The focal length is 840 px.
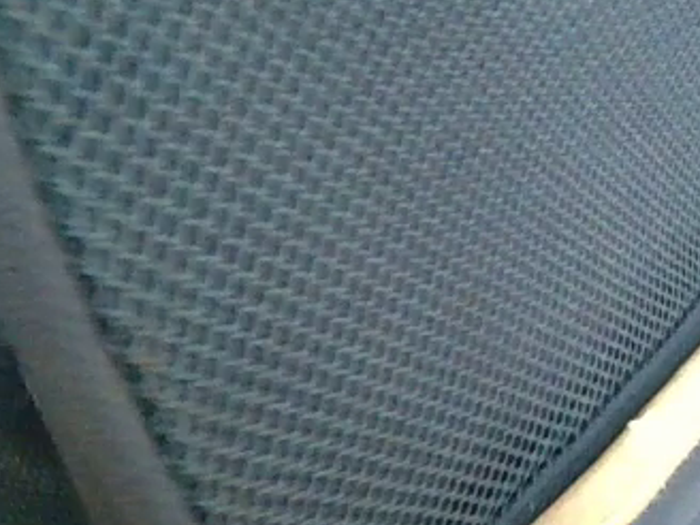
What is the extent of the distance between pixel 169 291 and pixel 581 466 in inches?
2.70

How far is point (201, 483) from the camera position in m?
0.066

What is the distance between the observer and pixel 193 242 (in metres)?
0.064

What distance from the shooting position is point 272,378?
0.070m

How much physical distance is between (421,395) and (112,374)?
34 mm

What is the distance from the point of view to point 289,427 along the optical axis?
7.2 cm

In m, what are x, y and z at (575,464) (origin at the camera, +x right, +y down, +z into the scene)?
(0.030, 0.027, 0.107)

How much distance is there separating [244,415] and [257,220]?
0.053 feet

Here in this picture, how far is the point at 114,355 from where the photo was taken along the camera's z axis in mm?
61

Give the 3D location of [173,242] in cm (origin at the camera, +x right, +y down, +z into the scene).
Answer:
(-1.3, -0.1, 6.2)

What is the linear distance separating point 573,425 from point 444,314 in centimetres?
3.3

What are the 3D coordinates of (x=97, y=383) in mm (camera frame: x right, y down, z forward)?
(-18, 9, 61)

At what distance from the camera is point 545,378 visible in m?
0.100

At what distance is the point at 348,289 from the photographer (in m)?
0.075

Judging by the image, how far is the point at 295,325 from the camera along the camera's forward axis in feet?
0.233

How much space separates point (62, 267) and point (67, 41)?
1.5 cm

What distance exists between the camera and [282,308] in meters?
0.070
